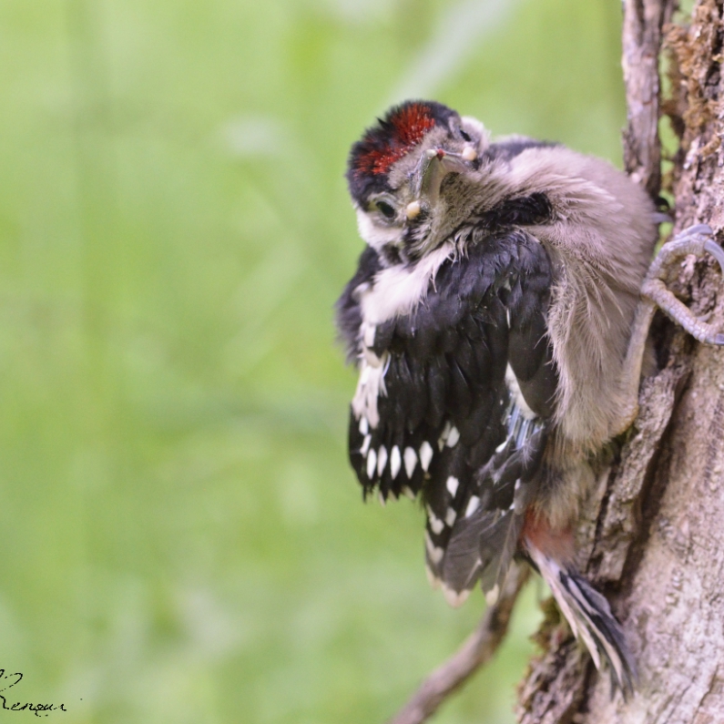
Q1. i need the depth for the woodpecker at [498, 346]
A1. About 31.3 cm

